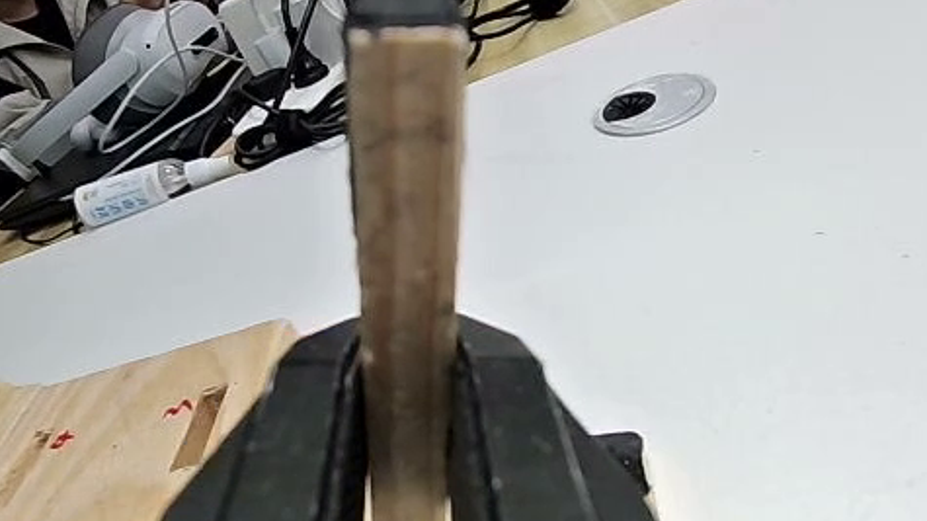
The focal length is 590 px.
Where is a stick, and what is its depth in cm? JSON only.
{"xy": [406, 239], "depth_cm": 7.1}
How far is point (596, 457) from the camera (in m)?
0.066
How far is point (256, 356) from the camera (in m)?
0.239
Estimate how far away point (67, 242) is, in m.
0.520
